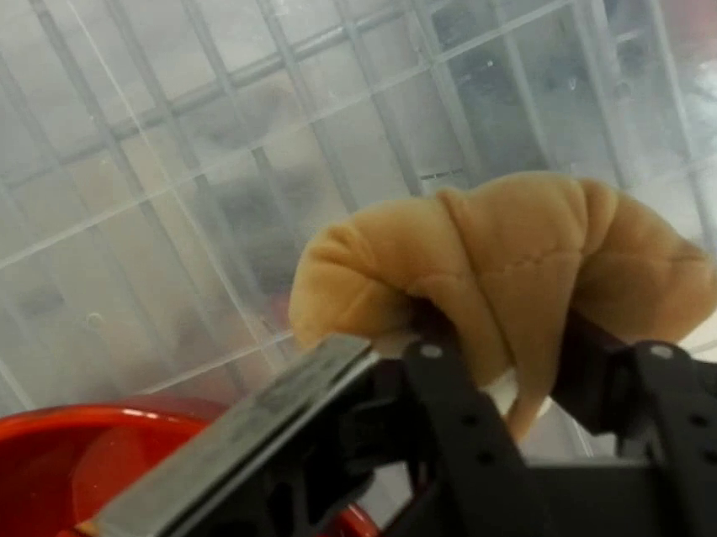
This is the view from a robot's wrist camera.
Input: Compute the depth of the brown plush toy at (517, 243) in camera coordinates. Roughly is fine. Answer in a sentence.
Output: Seen from the camera, the brown plush toy at (517, 243) lies at a depth of 14 cm.
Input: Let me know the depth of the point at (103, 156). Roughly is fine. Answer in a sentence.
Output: In camera coordinates, the point at (103, 156) has a depth of 20 cm.
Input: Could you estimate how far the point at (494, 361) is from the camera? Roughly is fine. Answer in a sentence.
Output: The point at (494, 361) appears at a camera distance of 14 cm.
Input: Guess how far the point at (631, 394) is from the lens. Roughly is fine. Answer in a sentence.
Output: Looking through the camera, the point at (631, 394) is about 10 cm away.
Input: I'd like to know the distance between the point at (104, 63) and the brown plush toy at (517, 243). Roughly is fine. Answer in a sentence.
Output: The distance from the point at (104, 63) to the brown plush toy at (517, 243) is 14 cm.
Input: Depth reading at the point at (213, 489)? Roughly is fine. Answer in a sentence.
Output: The distance between the lens and the point at (213, 489) is 9 cm.
